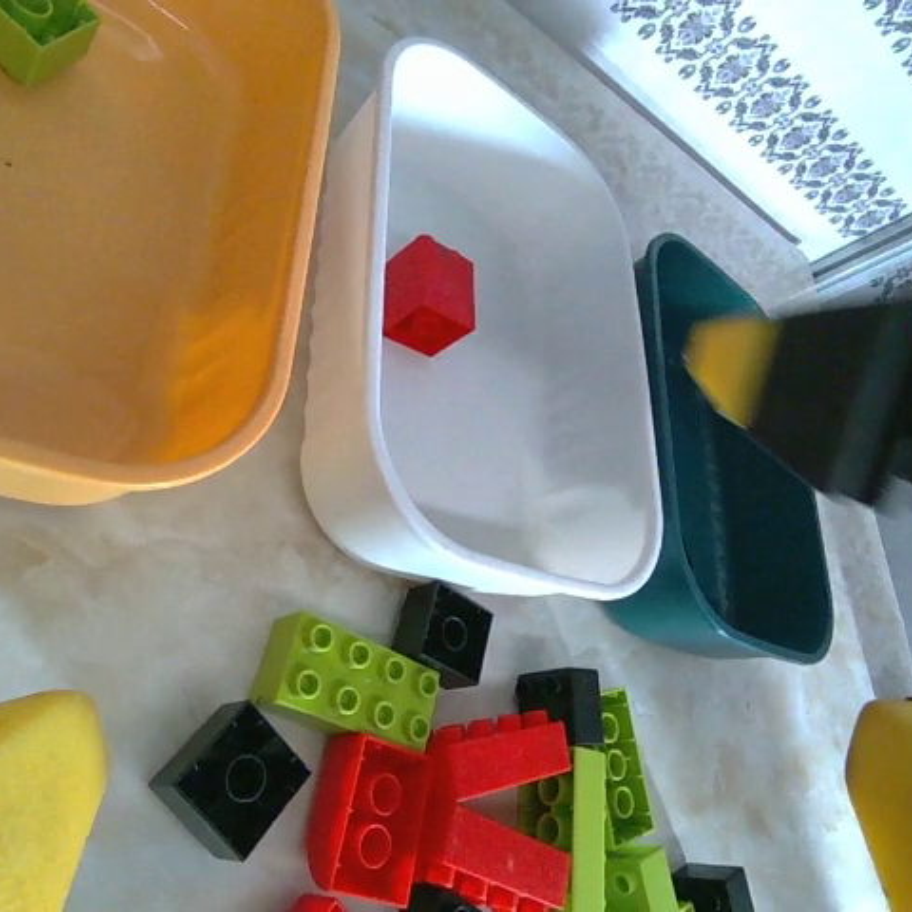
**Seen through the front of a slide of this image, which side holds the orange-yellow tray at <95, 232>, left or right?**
left

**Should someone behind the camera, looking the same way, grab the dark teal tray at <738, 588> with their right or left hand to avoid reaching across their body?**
right

